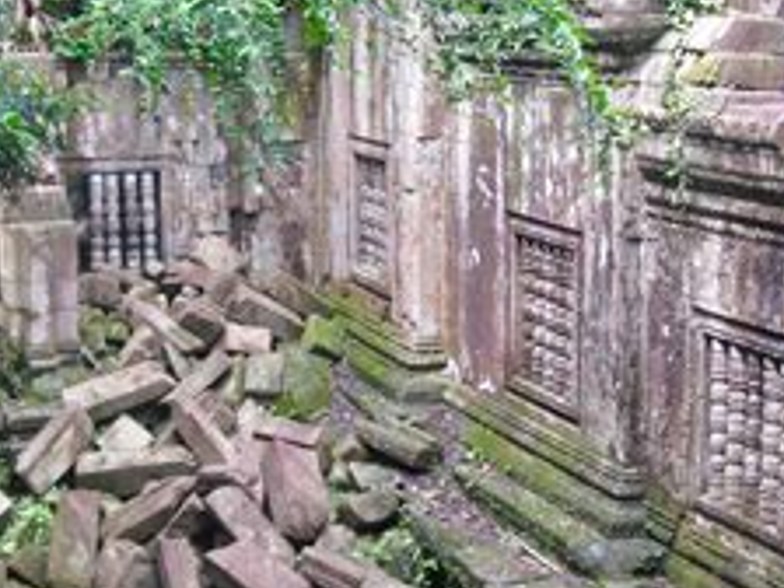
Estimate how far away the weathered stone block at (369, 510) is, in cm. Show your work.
Opposite edges: (339, 517), (401, 504)
True size: about 41.9 cm
Size in pixels = sqrt((401 - 339)^2 + (517 - 504)^2) = 63 px
Focal length: about 1360 px
Distance from the camera = focal length * true size / size in pixels = 1360 * 41.9 / 63 = 904.5 cm
